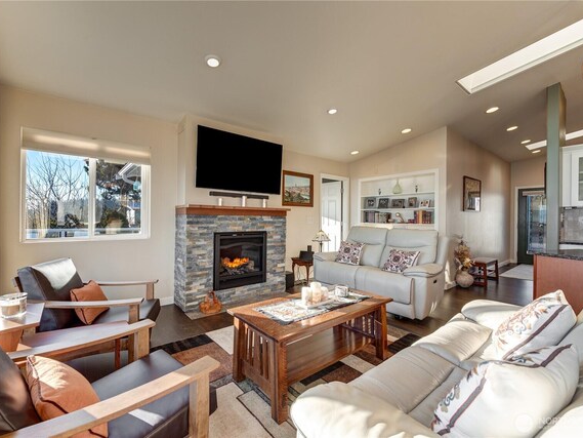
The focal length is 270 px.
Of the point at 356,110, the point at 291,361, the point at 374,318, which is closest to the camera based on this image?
the point at 291,361

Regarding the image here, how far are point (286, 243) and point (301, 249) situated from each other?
537 mm

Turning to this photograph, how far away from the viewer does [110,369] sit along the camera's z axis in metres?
1.55

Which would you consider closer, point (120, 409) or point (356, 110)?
point (120, 409)

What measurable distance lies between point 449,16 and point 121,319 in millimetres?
3785

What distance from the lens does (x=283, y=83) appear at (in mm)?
3069

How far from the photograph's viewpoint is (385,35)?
99.1 inches

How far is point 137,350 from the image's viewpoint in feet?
5.11

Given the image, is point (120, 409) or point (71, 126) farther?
point (71, 126)

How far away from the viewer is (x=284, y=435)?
1.55 meters

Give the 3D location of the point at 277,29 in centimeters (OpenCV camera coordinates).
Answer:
(-13, -163, 231)

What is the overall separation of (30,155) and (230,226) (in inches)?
92.9

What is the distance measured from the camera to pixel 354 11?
87.4 inches

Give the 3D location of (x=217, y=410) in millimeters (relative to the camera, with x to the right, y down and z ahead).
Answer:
(-480, 1235, 1720)

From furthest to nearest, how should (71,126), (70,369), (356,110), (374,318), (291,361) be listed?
(356,110) > (71,126) > (374,318) > (291,361) > (70,369)

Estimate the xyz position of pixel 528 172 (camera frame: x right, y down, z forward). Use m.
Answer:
(6.42, -1.25, 7.63)

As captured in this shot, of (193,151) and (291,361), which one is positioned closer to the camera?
(291,361)

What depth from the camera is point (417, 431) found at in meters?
0.83

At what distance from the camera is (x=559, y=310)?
137 cm

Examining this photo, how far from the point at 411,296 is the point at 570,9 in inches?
124

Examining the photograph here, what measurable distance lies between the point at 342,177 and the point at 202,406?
551 centimetres

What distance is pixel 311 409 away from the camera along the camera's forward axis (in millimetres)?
929

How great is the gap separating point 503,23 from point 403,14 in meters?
1.11
